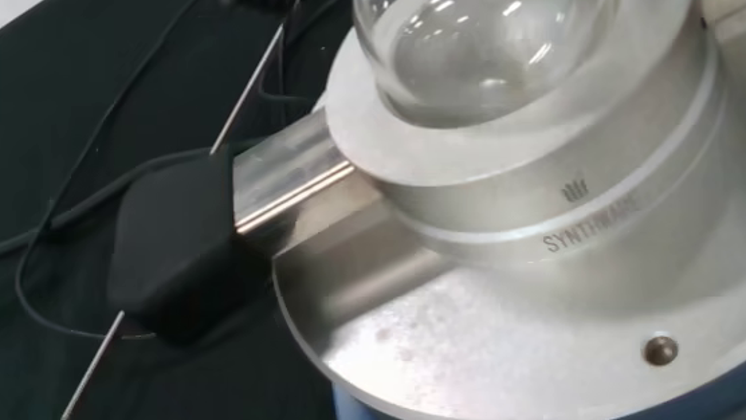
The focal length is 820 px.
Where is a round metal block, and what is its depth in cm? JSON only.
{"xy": [562, 176], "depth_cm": 14.4}
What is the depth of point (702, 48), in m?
0.151
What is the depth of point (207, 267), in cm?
17.1
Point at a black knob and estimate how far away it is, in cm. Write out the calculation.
Position in the image: (175, 250)
Endpoints: (108, 280), (236, 233)
Size in the image = sqrt((236 - 108)^2 + (280 - 233)^2) = 136 px
Actual size: about 3.0 cm
Distance = focal length * actual size / size in the image = 820 * 3.0 / 136 = 18.1 cm
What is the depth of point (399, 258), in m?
0.176
